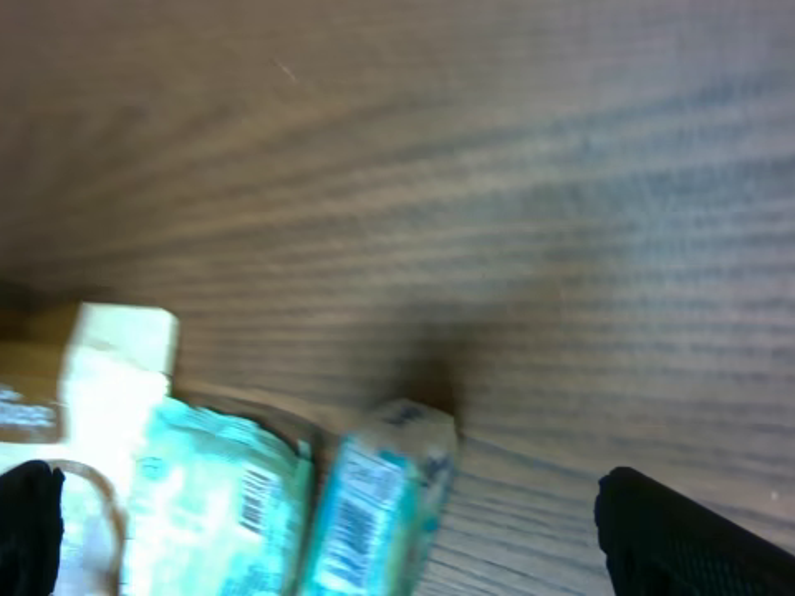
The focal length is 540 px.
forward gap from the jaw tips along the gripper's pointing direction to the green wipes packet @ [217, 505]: 3.3 inches.
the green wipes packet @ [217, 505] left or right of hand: Left.
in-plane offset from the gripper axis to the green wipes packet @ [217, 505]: Left by 1.9 inches, down by 3.5 inches.
